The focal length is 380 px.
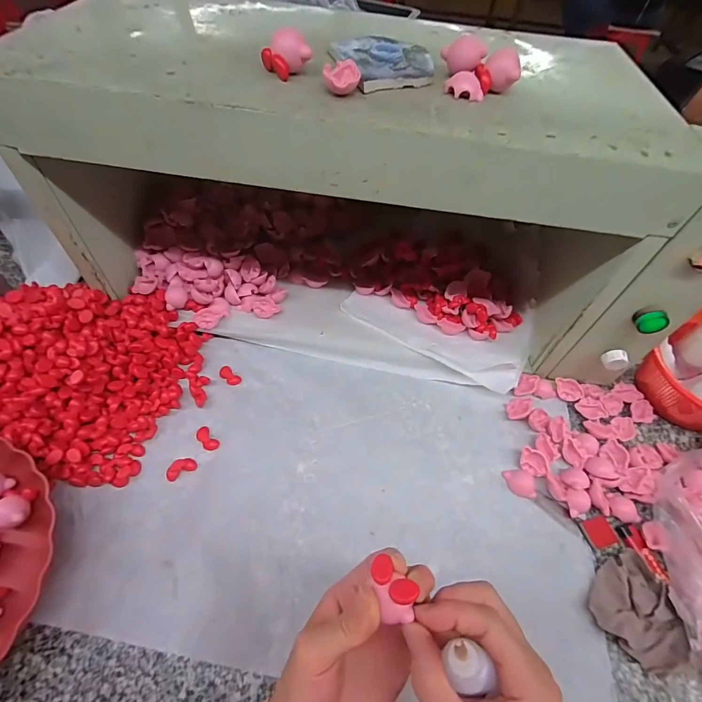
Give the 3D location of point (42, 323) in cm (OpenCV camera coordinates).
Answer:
(-34.5, -3.1, 42.0)

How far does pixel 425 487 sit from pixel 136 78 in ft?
1.503

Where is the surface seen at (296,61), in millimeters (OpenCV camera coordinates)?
(-44, -232, 302)

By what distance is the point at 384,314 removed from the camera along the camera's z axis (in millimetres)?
525

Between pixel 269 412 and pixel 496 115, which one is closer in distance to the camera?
pixel 496 115

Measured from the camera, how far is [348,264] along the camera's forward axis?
564 mm

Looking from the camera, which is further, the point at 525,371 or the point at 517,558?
the point at 525,371

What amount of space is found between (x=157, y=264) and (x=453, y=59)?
417 mm

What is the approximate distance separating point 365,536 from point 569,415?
1.000 feet

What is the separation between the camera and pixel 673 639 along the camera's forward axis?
1.143 feet

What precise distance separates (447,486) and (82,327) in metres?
0.459

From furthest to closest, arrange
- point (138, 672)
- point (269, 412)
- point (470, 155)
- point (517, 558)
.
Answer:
1. point (269, 412)
2. point (517, 558)
3. point (138, 672)
4. point (470, 155)

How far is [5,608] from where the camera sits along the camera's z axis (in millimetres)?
334

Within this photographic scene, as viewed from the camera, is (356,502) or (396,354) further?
(396,354)

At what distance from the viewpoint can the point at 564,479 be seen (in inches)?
16.77

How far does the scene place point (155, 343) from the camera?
0.466 metres

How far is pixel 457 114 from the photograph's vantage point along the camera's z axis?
0.970 ft

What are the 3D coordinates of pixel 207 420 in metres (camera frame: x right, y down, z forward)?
(-0.171, 0.083, 0.448)

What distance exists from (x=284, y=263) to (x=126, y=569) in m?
0.408

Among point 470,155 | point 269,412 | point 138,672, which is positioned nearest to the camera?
point 470,155

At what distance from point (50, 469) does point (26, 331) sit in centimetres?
14.9

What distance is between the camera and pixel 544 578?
0.378 metres

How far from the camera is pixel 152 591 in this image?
34.5 cm
